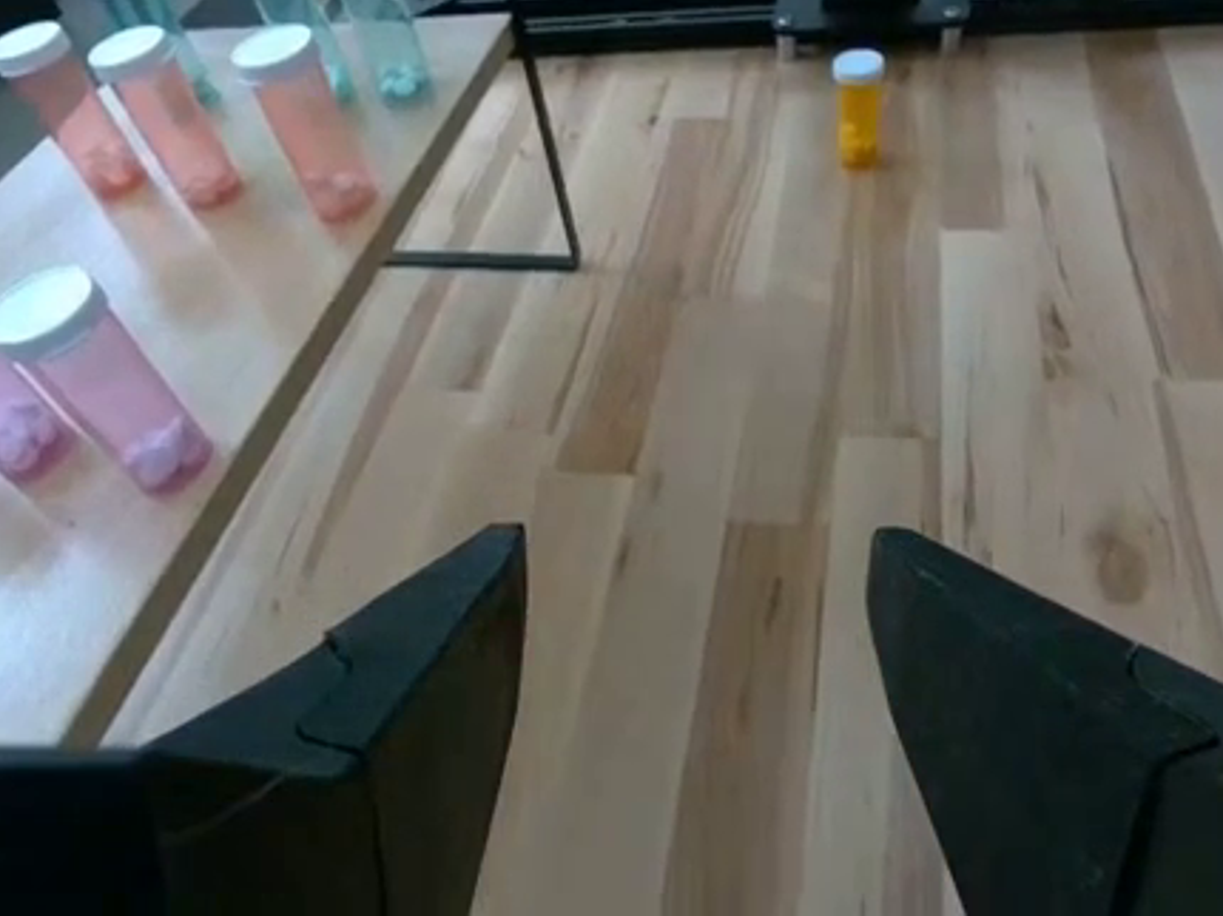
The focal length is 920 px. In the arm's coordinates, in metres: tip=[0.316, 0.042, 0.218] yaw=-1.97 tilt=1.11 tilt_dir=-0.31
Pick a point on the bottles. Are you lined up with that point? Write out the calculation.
Bottles: at (89, 376)
Going straight down, the gripper lands: below the image
Error right in the image: about -0.147 m
Error up in the image: about 0.094 m
Image right, in the arm's axes = (cos(yaw), sin(yaw)) = (cos(-1.97), sin(-1.97)) = (-0.389, -0.921)
Image up, in the arm's axes = (-sin(yaw), cos(yaw)) = (0.921, -0.389)
Move = error right * image right + error up * image up = -0.147 * (-0.389, -0.921) + 0.094 * (0.921, -0.389) = (0.144, 0.099) m
Target = tip + move = (0.316, 0.042) + (0.144, 0.099) = (0.460, 0.141) m
Length of the move = sqrt(0.144^2 + 0.099^2) = 0.175 m
Lined up (within 0.02 m)? 0.175 >= 0.02, so no
